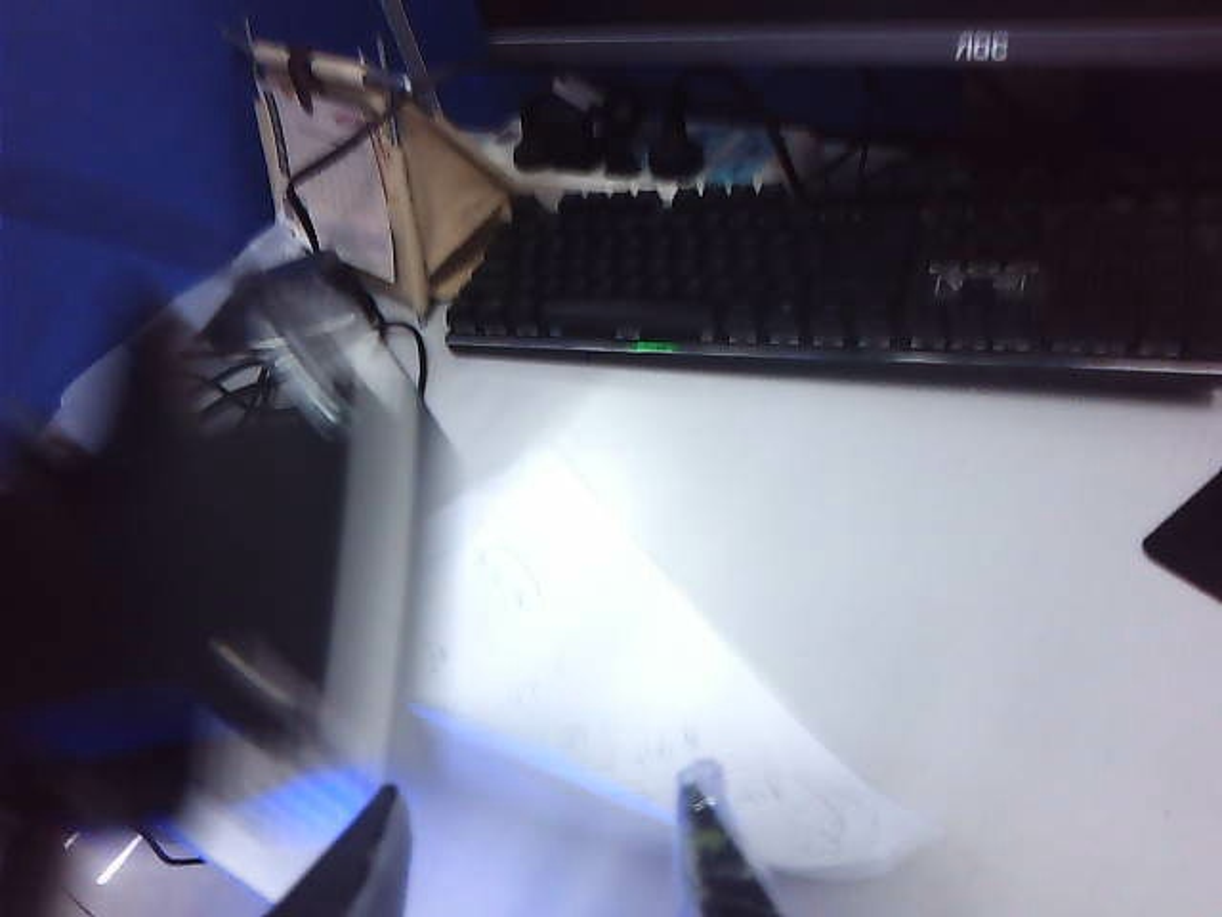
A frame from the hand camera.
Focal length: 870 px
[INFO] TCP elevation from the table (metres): 0.239
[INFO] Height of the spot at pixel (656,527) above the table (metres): 0.000
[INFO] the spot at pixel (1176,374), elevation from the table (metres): 0.027
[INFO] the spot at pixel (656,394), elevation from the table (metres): 0.000
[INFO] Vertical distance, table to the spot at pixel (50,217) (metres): 0.130
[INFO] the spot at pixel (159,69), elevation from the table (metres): 0.173
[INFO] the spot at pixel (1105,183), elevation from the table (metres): 0.052
